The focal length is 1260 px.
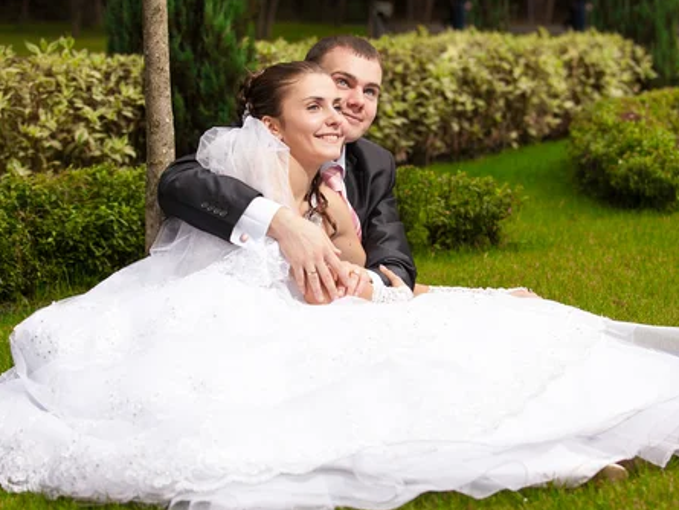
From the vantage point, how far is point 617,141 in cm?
1132

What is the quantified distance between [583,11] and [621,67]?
22048mm

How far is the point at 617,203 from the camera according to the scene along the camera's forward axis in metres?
11.3

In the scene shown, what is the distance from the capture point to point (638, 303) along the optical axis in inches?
300

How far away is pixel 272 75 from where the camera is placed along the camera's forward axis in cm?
490

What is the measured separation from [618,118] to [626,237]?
2420 mm

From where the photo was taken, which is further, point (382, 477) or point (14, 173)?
point (14, 173)

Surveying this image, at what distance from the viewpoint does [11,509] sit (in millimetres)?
4325

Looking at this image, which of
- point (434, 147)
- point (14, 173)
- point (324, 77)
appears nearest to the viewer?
point (324, 77)

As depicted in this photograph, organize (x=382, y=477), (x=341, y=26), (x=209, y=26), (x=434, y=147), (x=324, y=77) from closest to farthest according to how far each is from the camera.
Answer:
(x=382, y=477) → (x=324, y=77) → (x=209, y=26) → (x=434, y=147) → (x=341, y=26)

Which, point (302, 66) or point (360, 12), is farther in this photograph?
point (360, 12)

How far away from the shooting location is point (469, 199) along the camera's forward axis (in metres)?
9.50

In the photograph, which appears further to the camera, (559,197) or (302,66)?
(559,197)

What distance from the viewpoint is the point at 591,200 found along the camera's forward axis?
11.6 metres

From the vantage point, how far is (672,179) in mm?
10768

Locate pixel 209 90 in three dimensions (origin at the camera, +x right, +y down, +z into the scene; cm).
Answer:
(-109, -139, 1067)

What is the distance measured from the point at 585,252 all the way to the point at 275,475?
573 cm

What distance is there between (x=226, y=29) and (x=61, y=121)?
163 cm

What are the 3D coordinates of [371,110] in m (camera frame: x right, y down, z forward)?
(0.13, -0.60, 5.27)

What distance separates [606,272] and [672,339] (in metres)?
3.50

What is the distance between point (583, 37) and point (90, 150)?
8.32 metres

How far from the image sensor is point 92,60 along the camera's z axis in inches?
406

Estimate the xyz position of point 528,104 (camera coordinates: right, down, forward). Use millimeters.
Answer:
(2301, -1829, 15230)
